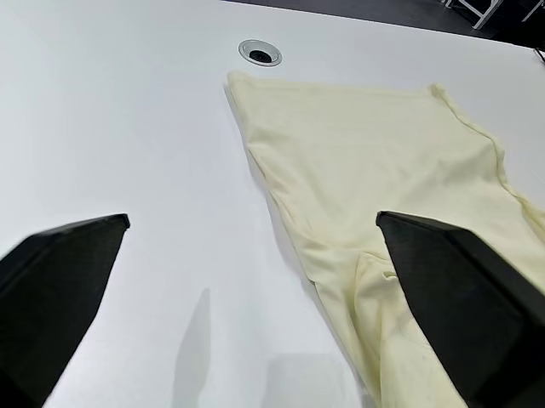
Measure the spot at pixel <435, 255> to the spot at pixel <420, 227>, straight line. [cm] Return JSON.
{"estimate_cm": 1.1}
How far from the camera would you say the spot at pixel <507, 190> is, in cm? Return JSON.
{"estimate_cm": 32.1}
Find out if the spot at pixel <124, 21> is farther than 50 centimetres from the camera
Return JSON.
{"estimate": false}
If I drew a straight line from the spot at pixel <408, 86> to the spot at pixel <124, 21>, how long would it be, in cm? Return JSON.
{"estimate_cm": 41.9}
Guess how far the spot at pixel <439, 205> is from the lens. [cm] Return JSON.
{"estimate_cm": 28.2}
